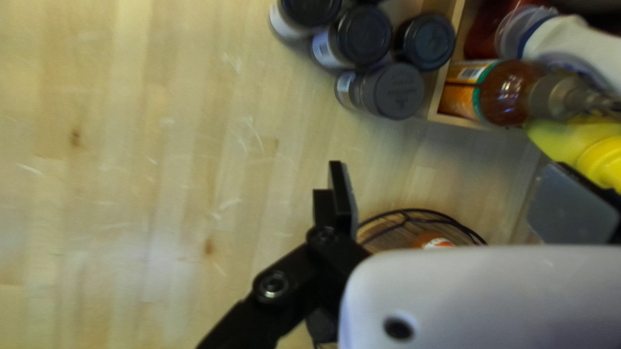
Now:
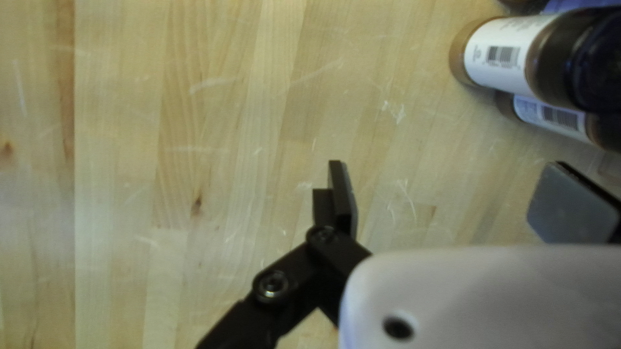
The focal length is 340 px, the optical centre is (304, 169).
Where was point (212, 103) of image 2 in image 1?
[85, 52]
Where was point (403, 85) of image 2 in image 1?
[236, 41]
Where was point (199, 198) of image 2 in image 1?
[77, 131]
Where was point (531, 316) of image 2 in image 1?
on the gripper
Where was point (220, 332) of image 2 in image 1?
on the gripper
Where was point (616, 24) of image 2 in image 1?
out of view
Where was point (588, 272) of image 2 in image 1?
on the gripper
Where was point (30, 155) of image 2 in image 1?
out of view
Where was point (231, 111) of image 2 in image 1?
[101, 58]
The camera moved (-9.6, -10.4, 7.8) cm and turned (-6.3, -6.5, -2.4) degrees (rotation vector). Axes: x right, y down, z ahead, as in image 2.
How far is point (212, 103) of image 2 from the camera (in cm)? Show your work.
Match in image 1: (85, 52)
Lens distortion: small
Corrected for the turn = (85, 52) rotated by (6.3, 6.5, 2.4) degrees = (133, 9)
Disparity in y = 9 − 103 = -94 px
Pixels from centre = 9 − 169 = -160 px
Depth = (focal length × move down − pixels from centre × move ahead) ÷ disparity = (340 × (-10.4) − (-160) × 7.8) ÷ (-94) = (-3536 − (-1248)) ÷ (-94) = -2288 ÷ (-94) = 24.3 cm
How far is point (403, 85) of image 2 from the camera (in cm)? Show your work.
Match in image 1: (236, 41)
Lens distortion: small
Corrected for the turn = (236, 41) rotated by (6.3, 6.5, 2.4) degrees = (279, -3)
Disparity in x = 279 − 403 = -124 px
Pixels from centre = 279 − 304 = -25 px
Depth = (focal length × move right − pixels from centre × move ahead) ÷ disparity = (340 × (-9.6) − (-25) × 7.8) ÷ (-124) = (-3264 − (-195)) ÷ (-124) = -3069 ÷ (-124) = 24.8 cm
